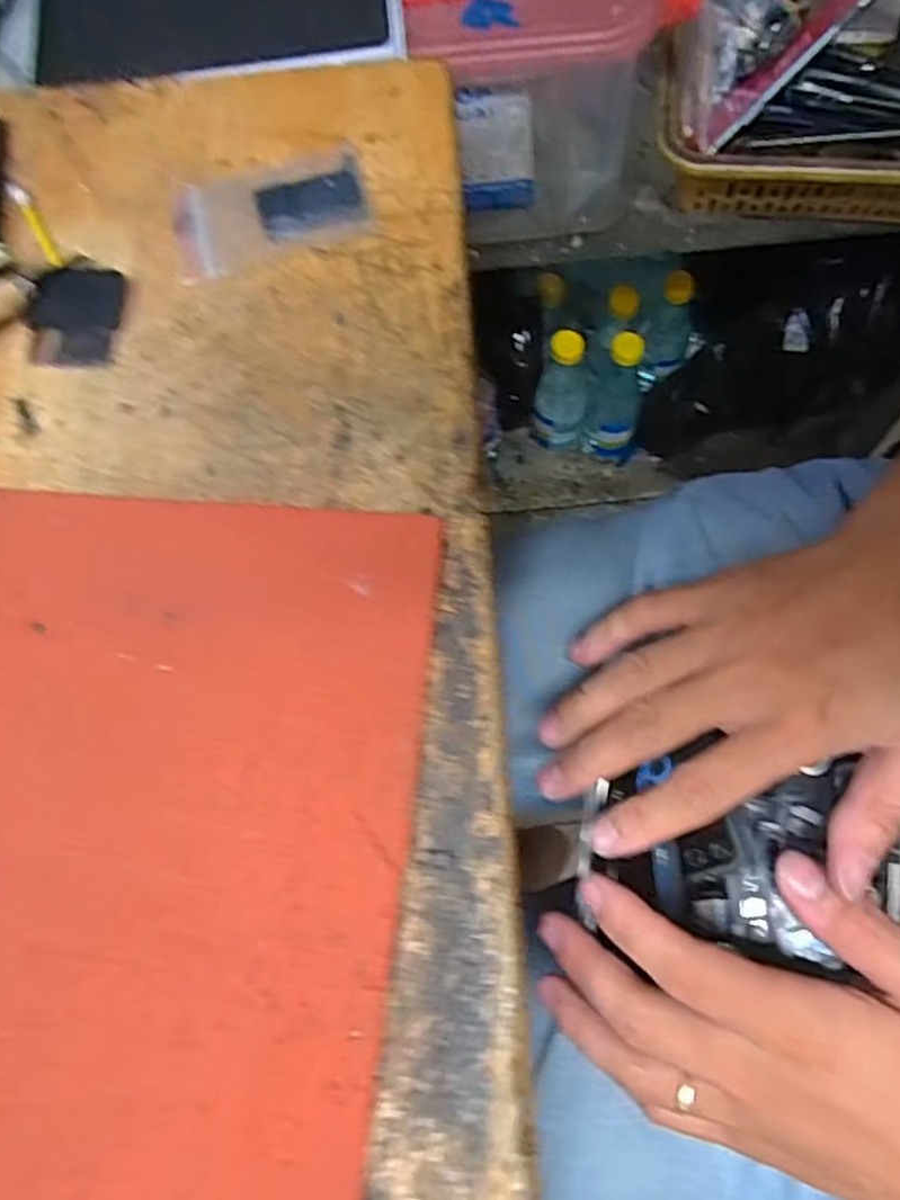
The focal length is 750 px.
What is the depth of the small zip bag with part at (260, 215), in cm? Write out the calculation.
Edge pixels: (175, 238), (367, 190)
Real span ~ 8.2 cm
Span in the image = sqrt((367 - 175)**2 + (238 - 190)**2) = 198 px
Depth = focal length * real span / span in the image = 750 * 8.2 / 198 = 31.1 cm
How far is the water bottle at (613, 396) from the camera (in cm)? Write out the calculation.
Edge pixels: (631, 331), (602, 461)
Real span ~ 15.2 cm
Span in the image = sqrt((631 - 602)**2 + (461 - 331)**2) = 133 px
Depth = focal length * real span / span in the image = 750 * 15.2 / 133 = 85.7 cm
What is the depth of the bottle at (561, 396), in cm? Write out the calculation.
Edge pixels: (575, 330), (552, 447)
Real span ~ 13.7 cm
Span in the image = sqrt((575 - 552)**2 + (447 - 330)**2) = 119 px
Depth = focal length * real span / span in the image = 750 * 13.7 / 119 = 86.3 cm
